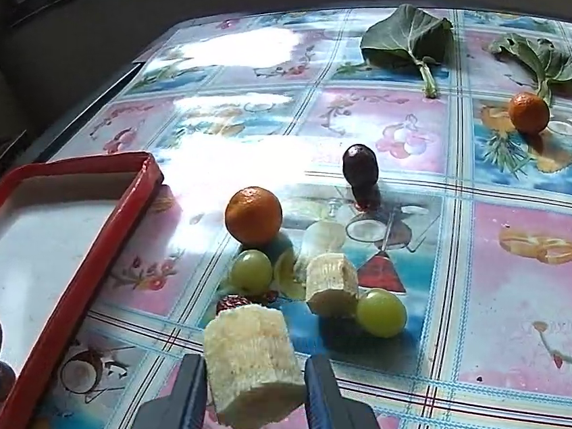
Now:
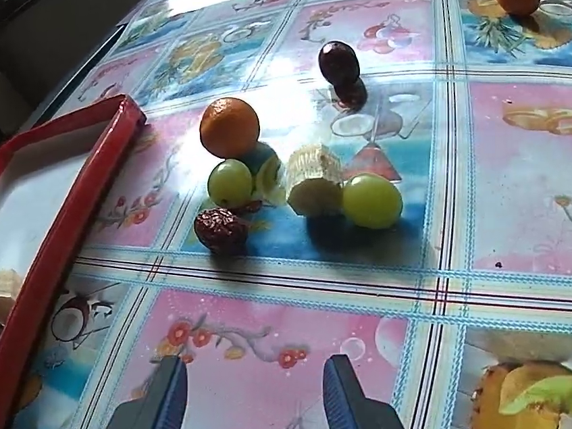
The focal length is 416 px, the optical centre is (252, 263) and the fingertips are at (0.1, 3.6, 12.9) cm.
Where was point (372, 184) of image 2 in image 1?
[383, 298]
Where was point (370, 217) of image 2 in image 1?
[378, 327]
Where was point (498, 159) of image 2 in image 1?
[490, 282]
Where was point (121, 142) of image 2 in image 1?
[141, 201]
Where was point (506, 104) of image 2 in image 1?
[504, 228]
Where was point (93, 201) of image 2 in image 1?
[110, 258]
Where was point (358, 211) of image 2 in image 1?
[369, 321]
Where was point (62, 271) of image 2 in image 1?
[75, 323]
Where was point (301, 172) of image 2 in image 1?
[324, 281]
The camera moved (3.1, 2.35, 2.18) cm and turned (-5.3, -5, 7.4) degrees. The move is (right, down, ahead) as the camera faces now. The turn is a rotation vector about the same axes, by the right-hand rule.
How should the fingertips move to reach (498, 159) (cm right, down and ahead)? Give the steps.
In image 1: (490, 282)
Lens distortion: too large to triangulate
Depth by eye ≈ 16.8 cm
Right of the camera ≈ 11.7 cm
Down from the camera ≈ -4.9 cm
Offset = (right, down, depth) - fingertips = (11.7, -4.9, 16.8) - (0.1, 3.6, 12.9) = (11.6, -8.5, 3.9) cm
Would closing now pinch that exact spot? no
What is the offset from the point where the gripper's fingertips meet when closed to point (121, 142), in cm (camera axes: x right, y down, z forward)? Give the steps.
In image 1: (141, 201)
Lens distortion: too large to triangulate
Depth by eye ≈ 28.6 cm
Right of the camera ≈ -9.6 cm
Down from the camera ≈ -8.9 cm
Offset = (right, down, depth) - fingertips = (-9.6, -8.9, 28.6) - (0.1, 3.6, 12.9) = (-9.7, -12.5, 15.7) cm
Would closing now pinch that exact spot? no
